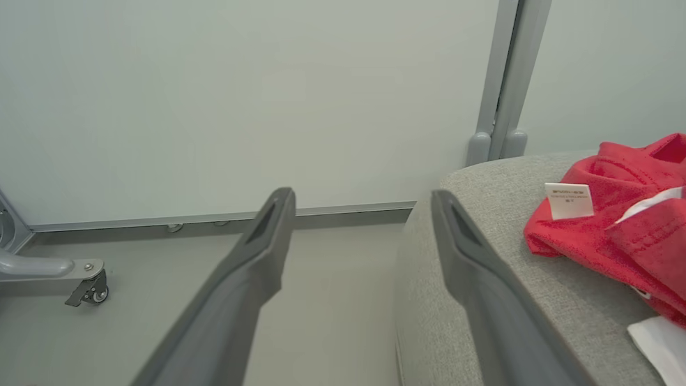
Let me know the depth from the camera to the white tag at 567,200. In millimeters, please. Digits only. 231
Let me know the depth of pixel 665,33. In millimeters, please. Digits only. 513
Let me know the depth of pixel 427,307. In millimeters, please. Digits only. 303
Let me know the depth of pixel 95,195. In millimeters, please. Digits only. 681
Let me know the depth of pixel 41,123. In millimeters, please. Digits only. 583
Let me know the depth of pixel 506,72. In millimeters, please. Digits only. 564
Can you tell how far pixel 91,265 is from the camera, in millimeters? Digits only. 637
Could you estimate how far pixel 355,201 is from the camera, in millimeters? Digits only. 713
